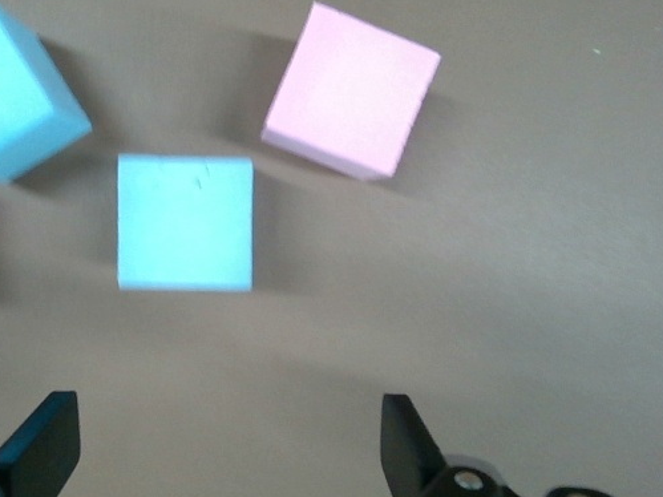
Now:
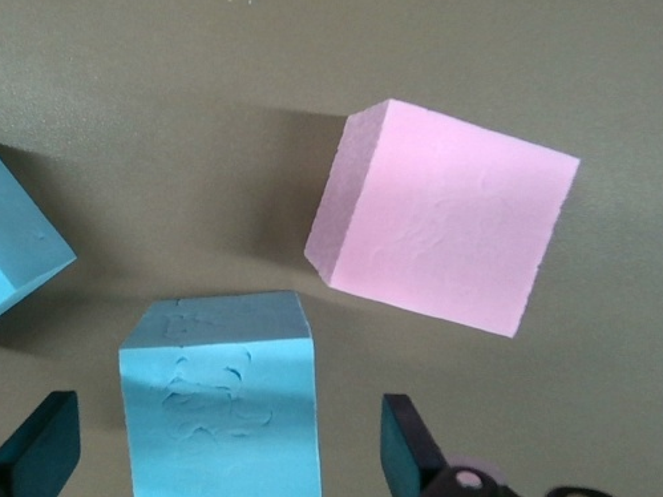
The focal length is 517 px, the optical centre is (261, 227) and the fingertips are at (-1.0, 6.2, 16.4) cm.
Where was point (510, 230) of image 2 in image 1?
[391, 98]
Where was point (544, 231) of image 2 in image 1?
[413, 100]
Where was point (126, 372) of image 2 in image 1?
[123, 175]
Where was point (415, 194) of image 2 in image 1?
[328, 69]
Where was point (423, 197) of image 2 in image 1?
[333, 71]
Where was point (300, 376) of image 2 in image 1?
[242, 189]
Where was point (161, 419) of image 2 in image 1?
[143, 208]
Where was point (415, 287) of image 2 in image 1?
[325, 133]
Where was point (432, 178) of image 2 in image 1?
[340, 59]
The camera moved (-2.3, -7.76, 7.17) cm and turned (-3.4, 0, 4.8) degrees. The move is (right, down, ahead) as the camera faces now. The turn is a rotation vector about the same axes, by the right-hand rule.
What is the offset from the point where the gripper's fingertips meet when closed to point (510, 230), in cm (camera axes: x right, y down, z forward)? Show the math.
In image 1: (391, 98)
Lens distortion: small
Corrected for the turn = (391, 98) rotated by (3.4, 0, -4.8) degrees = (381, 54)
Shift in y = 54 - 230 = -176 px
Pixels from centre = 54 - 227 = -173 px
Depth = (focal length * move down - pixels from centre * move ahead) / shift = (517 * (-7.76) - (-173) * 7.17) / (-176) = (-4011.92 - (-1240.41)) / (-176) = -2771.51 / (-176) = 15.7 cm
Right of the camera = (x - centre x) * depth / focal length = (510 - 261) * 15.7 / 517 = 7.6 cm
Down from the camera = (y - centre y) * depth / focal length = (230 - 227) * 15.7 / 517 = 0.1 cm
Offset = (right, down, depth) - fingertips = (7.6, 0.1, 15.7) - (-1.0, 6.2, 16.4) = (8.6, -6.1, -0.7) cm
Would closing now pinch that exact spot? no
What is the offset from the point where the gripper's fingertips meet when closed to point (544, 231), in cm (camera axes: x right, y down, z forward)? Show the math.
In image 1: (413, 100)
Lens distortion: small
Corrected for the turn = (413, 100) rotated by (3.4, 0, -4.8) degrees = (403, 54)
Shift in y = 54 - 231 = -177 px
Pixels from centre = 54 - 227 = -173 px
Depth = (focal length * move down - pixels from centre * move ahead) / shift = (517 * (-7.76) - (-173) * 7.17) / (-177) = (-4011.92 - (-1240.41)) / (-177) = -2771.51 / (-177) = 15.7 cm
Right of the camera = (x - centre x) * depth / focal length = (544 - 261) * 15.7 / 517 = 8.6 cm
Down from the camera = (y - centre y) * depth / focal length = (231 - 227) * 15.7 / 517 = 0.1 cm
Offset = (right, down, depth) - fingertips = (8.6, 0.1, 15.7) - (-1.0, 6.2, 16.4) = (9.6, -6.1, -0.7) cm
Would closing now pinch that exact spot? no
